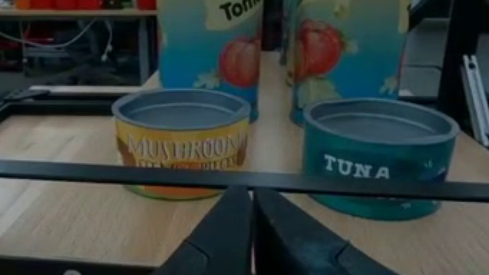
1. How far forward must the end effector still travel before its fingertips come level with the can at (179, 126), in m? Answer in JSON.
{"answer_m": 0.104}
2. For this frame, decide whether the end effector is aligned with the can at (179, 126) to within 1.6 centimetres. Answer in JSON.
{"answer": false}
